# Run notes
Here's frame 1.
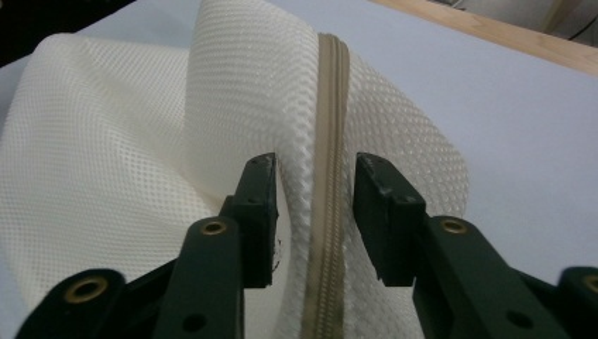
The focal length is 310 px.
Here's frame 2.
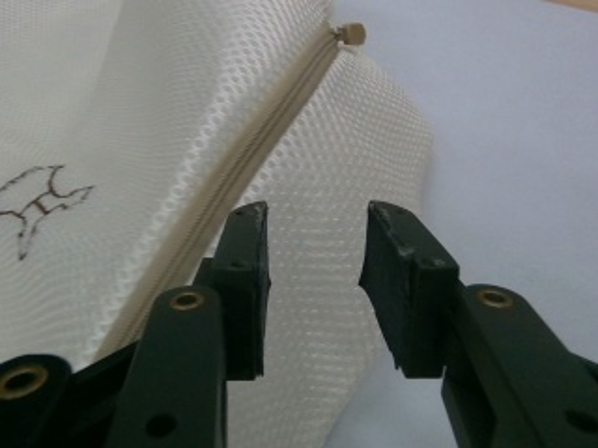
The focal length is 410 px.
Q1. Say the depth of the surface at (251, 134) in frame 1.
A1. 14.0 cm.

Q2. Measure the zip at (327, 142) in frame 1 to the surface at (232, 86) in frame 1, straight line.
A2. 7.4 cm.

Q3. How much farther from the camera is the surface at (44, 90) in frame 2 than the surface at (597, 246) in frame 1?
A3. 8.6 cm.

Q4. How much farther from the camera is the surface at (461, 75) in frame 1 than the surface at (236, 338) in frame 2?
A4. 24.8 cm.

